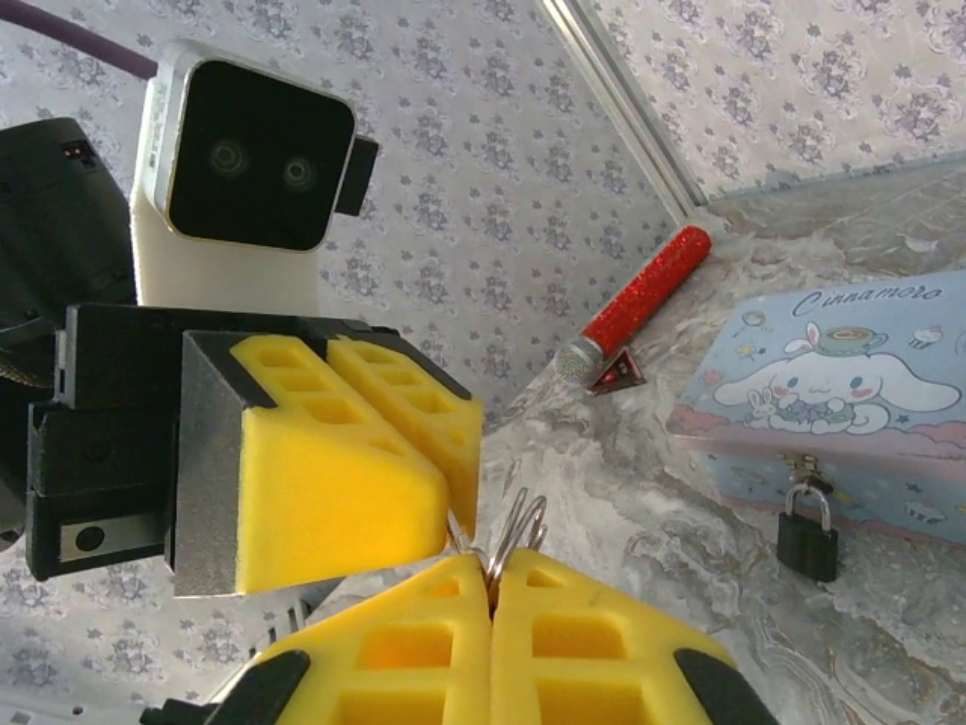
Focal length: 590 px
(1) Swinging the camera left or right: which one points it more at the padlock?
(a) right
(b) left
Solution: (a) right
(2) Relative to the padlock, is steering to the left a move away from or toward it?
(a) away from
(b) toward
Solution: (a) away from
